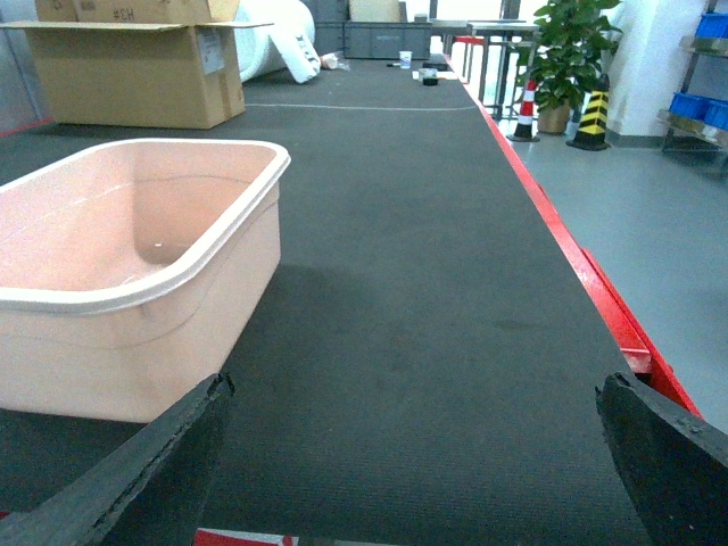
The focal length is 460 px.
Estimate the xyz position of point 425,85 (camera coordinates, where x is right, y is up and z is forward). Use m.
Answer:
(0.248, 0.849, 1.963)

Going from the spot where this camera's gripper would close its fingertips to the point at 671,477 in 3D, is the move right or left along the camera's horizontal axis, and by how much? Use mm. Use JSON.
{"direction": "right", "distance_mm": 44}

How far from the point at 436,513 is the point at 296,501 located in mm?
102

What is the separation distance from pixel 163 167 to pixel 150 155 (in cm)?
1.9

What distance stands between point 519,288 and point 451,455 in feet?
0.883

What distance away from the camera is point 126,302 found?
0.260 m

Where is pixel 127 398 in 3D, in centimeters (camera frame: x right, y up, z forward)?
(-17.8, -8.7, 33.3)

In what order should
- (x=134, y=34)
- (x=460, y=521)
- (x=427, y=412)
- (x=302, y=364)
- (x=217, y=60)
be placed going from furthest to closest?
(x=217, y=60), (x=134, y=34), (x=302, y=364), (x=427, y=412), (x=460, y=521)

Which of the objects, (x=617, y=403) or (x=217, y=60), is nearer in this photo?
(x=617, y=403)

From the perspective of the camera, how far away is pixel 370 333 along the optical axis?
1.559ft

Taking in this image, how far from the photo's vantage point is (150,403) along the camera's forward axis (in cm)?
33.7

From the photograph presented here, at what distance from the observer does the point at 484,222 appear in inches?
28.70

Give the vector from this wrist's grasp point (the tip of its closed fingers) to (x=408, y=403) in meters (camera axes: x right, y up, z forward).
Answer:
(0.026, -0.083, 0.291)

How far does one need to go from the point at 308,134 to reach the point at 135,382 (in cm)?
99.4

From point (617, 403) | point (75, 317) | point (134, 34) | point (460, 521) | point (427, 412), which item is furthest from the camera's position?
point (134, 34)

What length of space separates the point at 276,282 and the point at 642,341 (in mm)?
416

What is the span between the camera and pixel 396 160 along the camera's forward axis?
1006 millimetres

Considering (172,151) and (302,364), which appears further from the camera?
(172,151)

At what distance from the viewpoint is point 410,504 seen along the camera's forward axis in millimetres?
326

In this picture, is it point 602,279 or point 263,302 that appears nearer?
point 263,302

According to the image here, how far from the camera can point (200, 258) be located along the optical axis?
301 mm

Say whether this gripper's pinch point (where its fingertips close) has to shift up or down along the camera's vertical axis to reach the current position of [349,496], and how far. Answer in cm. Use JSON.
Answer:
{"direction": "down", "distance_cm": 13.6}

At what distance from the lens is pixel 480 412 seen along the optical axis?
15.13 inches

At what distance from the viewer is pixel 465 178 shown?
0.911 meters

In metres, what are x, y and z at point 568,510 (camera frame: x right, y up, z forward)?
(0.142, -0.163, 0.319)

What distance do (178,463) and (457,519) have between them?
29.1 centimetres

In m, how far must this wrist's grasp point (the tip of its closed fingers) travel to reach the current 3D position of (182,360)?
0.277
